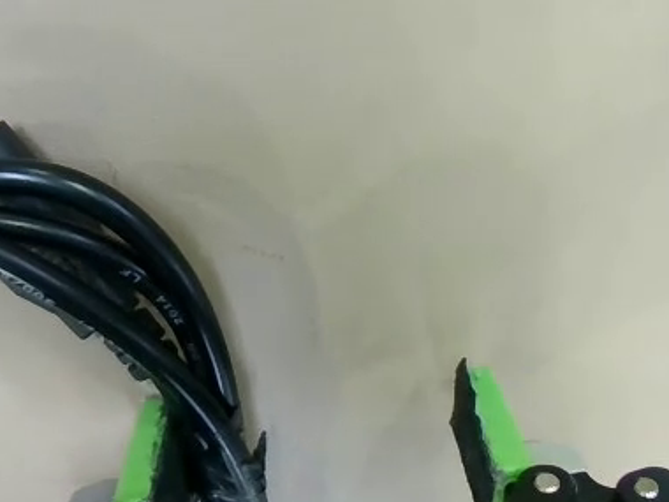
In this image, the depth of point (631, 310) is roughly 0.165 m.
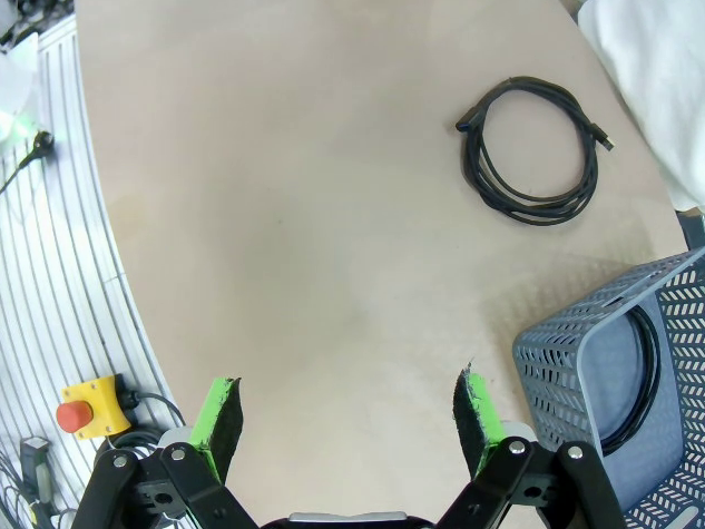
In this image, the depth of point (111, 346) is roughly 0.470 m.
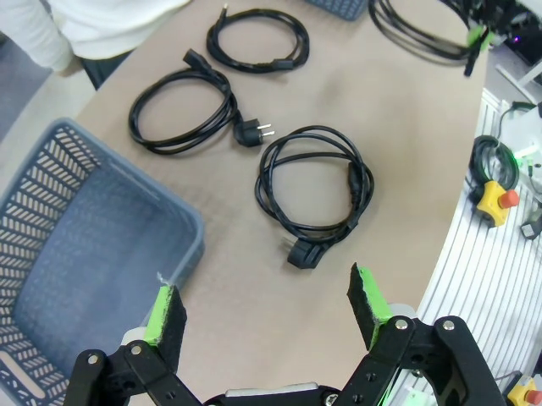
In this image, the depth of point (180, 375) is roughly 0.345 m.
